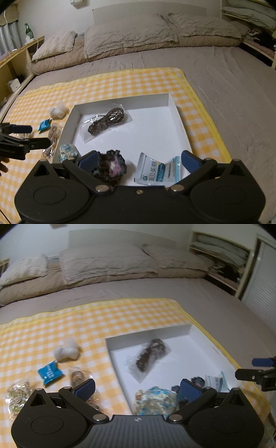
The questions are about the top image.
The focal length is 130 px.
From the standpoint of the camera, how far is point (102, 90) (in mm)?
508

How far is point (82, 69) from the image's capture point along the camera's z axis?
71.0 centimetres

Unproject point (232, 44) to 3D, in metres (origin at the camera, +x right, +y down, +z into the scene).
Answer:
(0.859, -0.695, 0.809)

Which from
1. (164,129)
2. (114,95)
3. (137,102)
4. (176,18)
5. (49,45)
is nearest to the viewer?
(164,129)

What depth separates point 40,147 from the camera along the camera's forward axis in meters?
0.155

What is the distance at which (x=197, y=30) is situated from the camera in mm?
765

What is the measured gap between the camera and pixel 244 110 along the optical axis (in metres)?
0.351

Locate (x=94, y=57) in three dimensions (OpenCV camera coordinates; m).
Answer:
(-0.318, -0.430, 0.777)

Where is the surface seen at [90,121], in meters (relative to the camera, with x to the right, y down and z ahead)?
(-0.162, 0.005, 0.388)

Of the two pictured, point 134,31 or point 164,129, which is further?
point 134,31

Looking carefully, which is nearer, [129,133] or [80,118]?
[129,133]

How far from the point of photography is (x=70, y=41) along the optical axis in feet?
2.516

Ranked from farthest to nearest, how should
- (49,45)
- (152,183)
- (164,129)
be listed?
1. (49,45)
2. (164,129)
3. (152,183)

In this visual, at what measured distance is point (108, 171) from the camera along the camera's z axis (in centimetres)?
22.8

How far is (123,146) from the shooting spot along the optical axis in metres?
0.316

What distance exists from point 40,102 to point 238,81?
3.286ft

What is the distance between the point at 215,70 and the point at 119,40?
0.648 meters

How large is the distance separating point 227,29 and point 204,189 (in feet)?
4.334

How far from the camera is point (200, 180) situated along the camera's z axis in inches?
2.47

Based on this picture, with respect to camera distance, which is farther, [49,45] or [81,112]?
[49,45]

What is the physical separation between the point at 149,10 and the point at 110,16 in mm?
368

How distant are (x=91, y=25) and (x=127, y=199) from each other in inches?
50.87

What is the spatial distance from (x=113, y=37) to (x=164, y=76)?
0.533m
